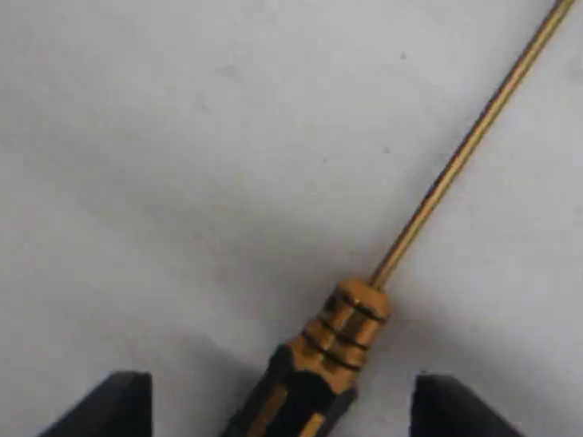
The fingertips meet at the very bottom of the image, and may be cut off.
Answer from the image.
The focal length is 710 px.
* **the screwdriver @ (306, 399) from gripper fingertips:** 0.020 metres.
